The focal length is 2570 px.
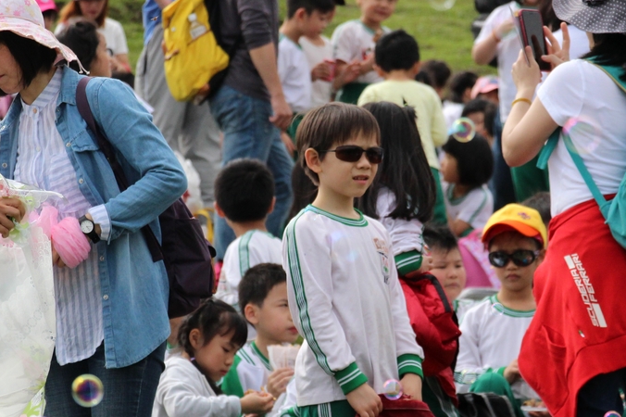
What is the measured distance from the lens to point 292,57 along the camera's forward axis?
49.9 feet

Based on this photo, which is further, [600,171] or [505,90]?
[505,90]

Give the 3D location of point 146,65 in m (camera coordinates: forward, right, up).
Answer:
(14.57, -0.94, 0.81)

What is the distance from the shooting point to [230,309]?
9428mm

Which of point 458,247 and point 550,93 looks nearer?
point 550,93

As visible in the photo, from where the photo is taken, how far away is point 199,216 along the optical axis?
14772 mm

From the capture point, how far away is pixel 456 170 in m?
14.7

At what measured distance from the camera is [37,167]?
6.95 meters

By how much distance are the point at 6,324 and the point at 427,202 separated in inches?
101

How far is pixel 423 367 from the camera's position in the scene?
8.06m

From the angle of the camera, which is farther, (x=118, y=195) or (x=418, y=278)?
(x=418, y=278)

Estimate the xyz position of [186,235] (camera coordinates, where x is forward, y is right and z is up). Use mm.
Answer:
(7112, -350, -76)

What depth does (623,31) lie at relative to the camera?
7481 millimetres

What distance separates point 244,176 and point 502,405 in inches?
84.1

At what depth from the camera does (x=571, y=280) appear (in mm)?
7434

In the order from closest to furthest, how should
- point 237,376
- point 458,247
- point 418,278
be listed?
point 418,278
point 237,376
point 458,247

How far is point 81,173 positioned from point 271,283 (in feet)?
10.6

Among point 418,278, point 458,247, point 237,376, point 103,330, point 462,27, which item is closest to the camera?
point 103,330

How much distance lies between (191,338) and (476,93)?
31.3ft

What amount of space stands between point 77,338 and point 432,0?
7133 millimetres

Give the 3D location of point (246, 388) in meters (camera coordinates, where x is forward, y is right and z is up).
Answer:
(10.27, -0.27, -0.72)

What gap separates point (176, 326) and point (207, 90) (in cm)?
359

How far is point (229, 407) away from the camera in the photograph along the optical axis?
29.3ft
